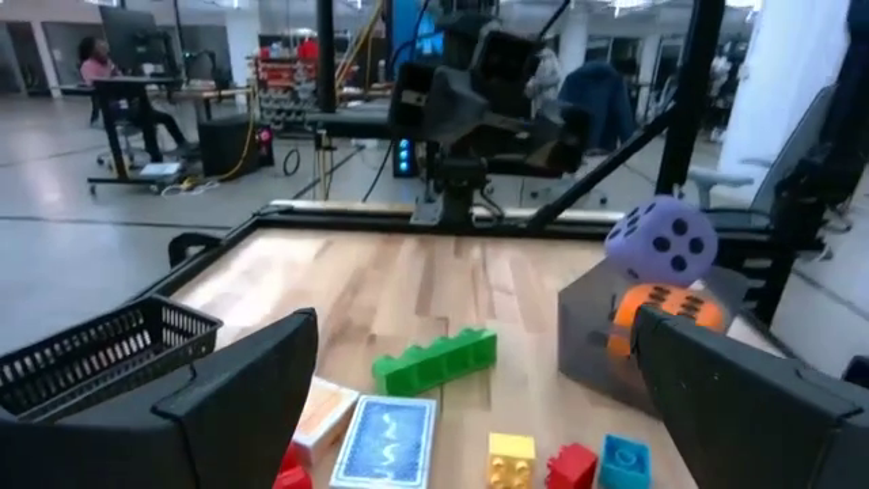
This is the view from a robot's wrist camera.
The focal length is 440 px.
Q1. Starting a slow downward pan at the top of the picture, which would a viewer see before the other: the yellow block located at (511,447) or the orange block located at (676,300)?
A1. the orange block

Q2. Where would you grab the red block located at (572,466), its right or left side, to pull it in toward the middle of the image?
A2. left

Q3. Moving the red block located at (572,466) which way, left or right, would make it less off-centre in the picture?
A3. left

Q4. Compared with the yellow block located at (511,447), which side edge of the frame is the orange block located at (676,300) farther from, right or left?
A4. left

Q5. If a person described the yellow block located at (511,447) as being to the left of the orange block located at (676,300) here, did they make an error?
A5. no

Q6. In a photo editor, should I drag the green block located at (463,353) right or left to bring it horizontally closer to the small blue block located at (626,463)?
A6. right

